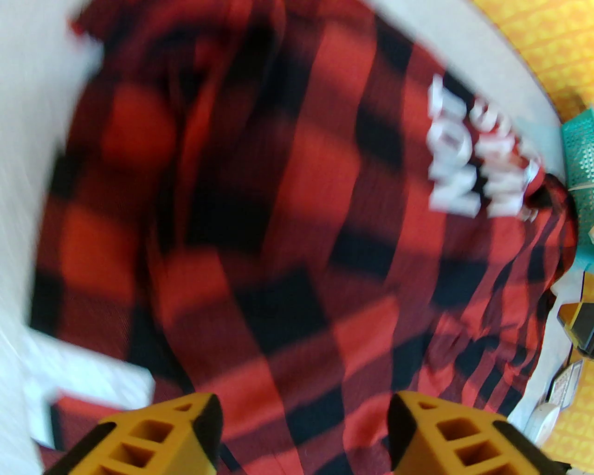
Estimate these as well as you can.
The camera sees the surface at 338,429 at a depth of 7 inches.
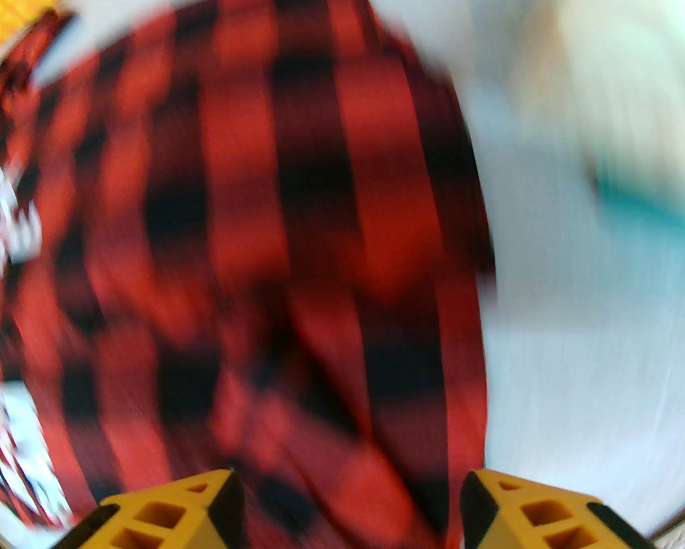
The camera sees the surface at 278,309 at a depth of 7 inches.
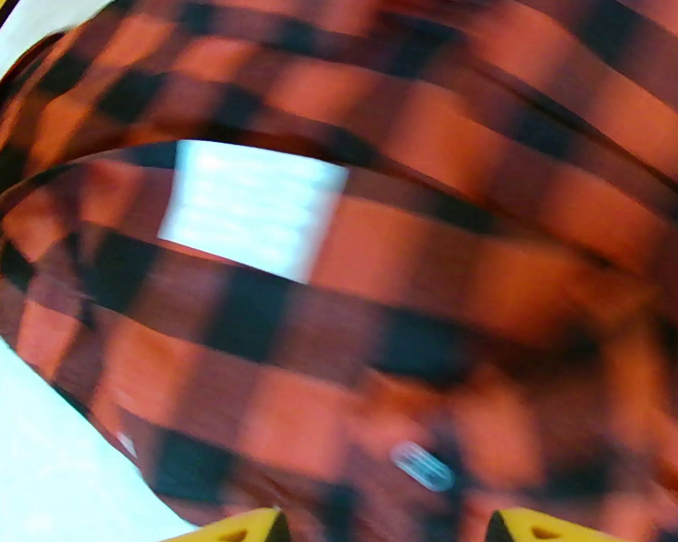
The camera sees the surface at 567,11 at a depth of 8 inches.
